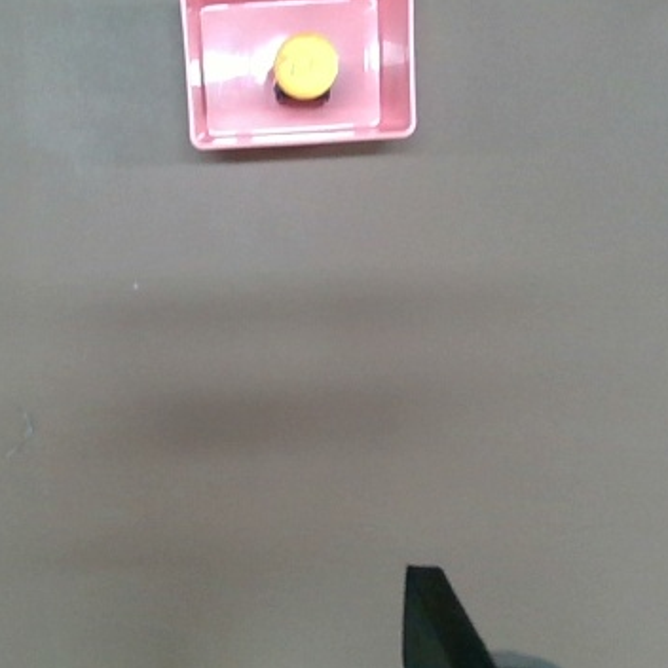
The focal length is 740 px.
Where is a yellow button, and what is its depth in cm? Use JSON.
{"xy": [308, 59], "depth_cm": 44.6}
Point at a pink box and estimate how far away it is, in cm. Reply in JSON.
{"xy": [241, 10], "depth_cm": 51.2}
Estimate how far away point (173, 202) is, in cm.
54.3
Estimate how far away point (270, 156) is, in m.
0.538
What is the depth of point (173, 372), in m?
0.568
